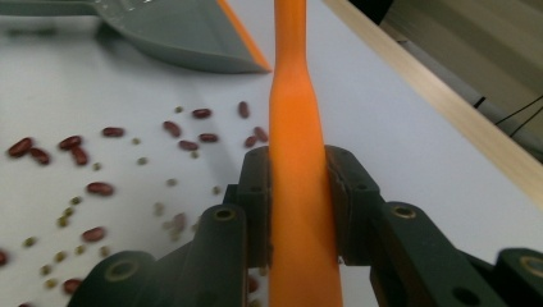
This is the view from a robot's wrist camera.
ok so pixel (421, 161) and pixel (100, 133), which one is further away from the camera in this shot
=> Pixel (421, 161)
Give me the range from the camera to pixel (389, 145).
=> About 0.251 m
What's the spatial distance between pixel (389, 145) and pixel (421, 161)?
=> About 0.031 m
